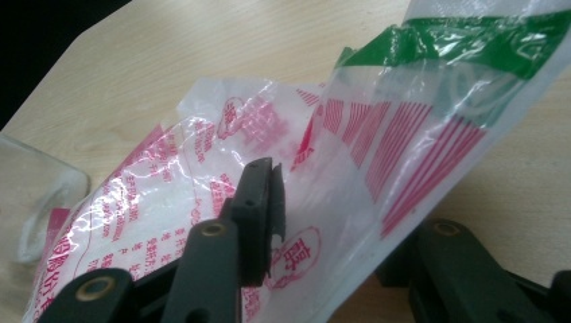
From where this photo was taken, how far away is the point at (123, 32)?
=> The camera is 42.9 centimetres from the point at (123, 32).
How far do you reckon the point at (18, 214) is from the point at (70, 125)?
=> Straight line: 23.0 centimetres.
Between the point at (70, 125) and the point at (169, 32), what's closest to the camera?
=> The point at (169, 32) is nearer the lens.
